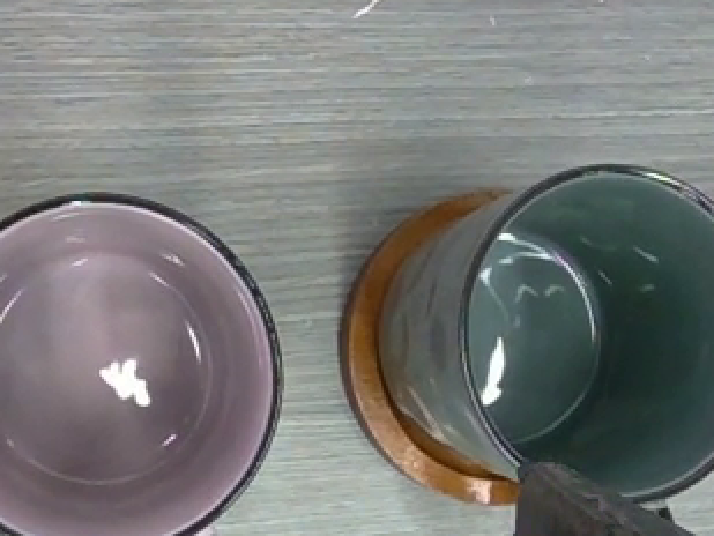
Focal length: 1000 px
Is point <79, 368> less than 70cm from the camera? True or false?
true

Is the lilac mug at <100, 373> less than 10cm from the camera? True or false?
false

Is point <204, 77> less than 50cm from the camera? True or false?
true

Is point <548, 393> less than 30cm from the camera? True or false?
false

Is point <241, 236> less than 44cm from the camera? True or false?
true

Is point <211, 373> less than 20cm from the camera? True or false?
false

